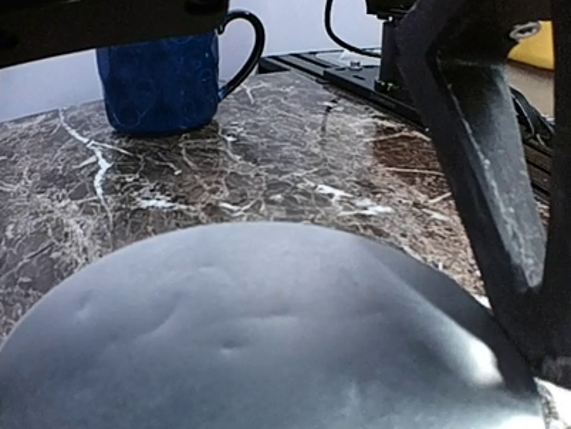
range to point [317, 328]	7.1 cm
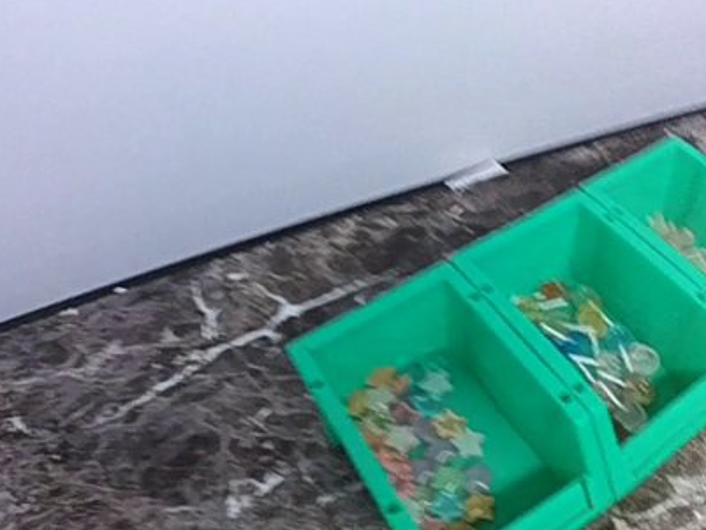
range to point [419, 407]	40.5 cm
